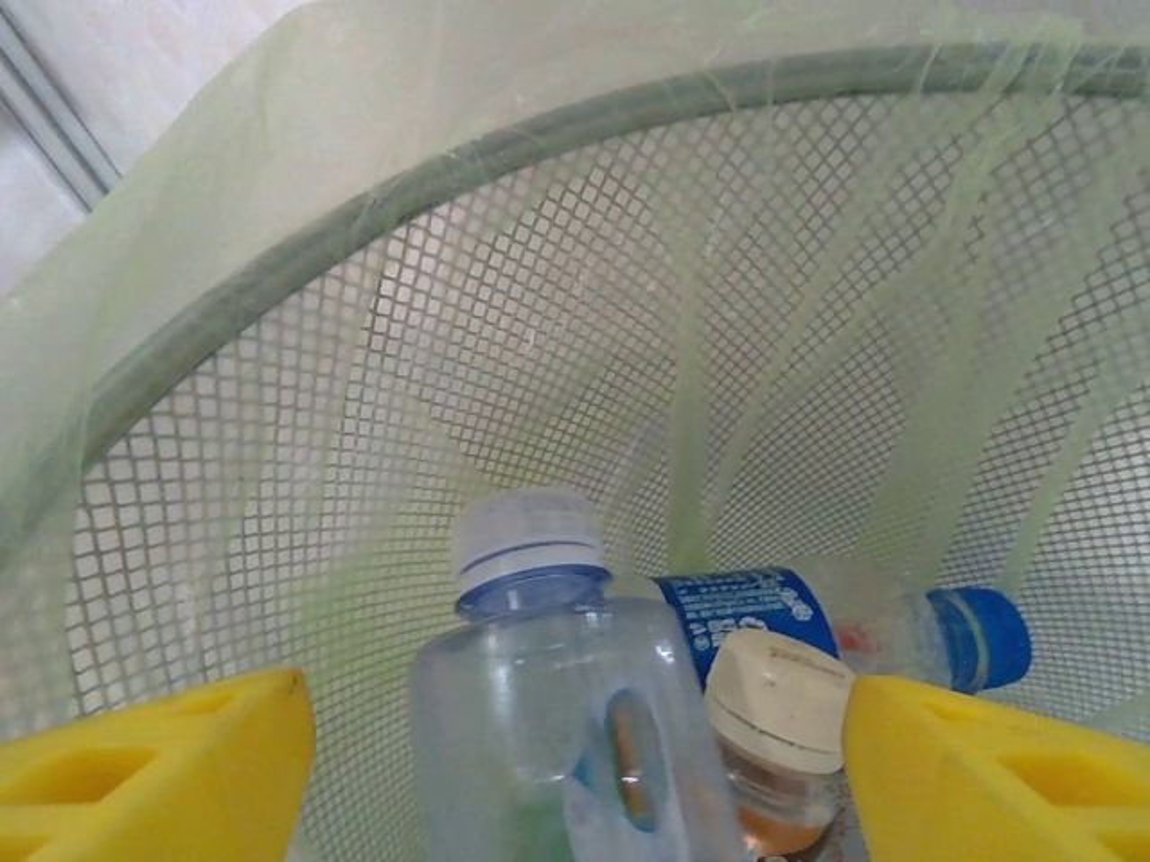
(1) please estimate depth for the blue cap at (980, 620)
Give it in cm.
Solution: 21.0 cm
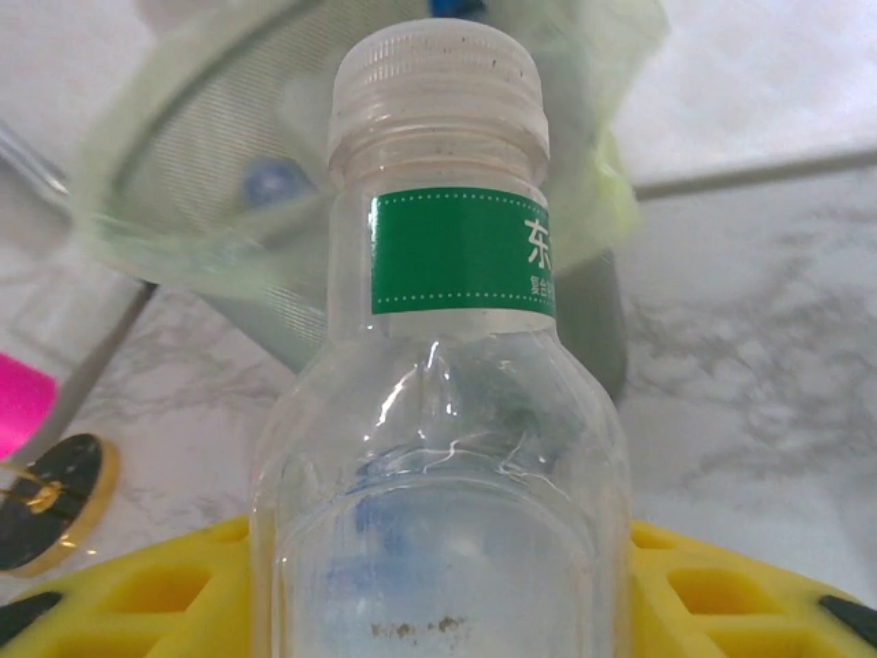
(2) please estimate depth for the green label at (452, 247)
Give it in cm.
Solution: 7.9 cm
